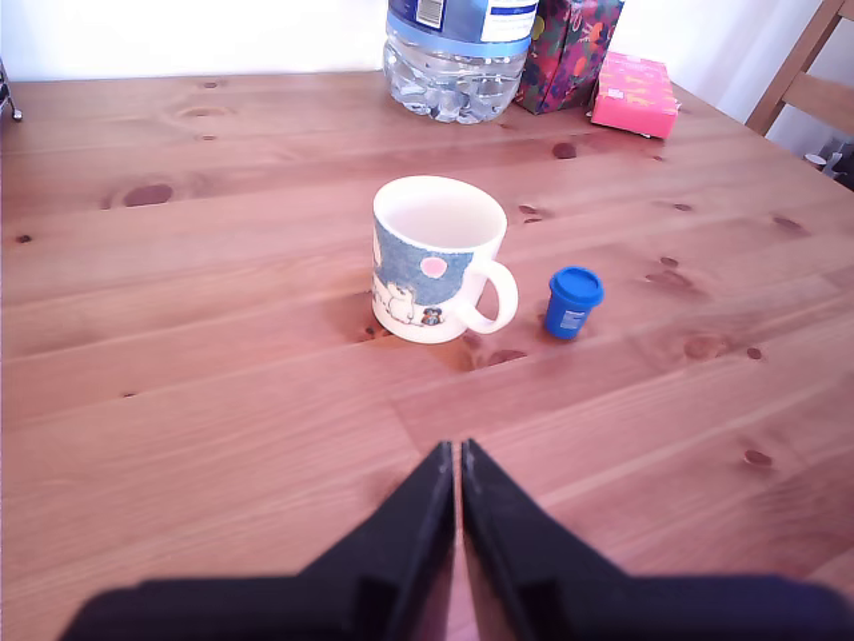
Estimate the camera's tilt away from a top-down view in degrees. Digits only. 48
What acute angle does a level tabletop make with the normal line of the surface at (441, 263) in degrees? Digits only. 7
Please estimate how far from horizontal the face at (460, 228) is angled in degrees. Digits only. 80
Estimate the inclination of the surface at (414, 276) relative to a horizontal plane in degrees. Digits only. 81
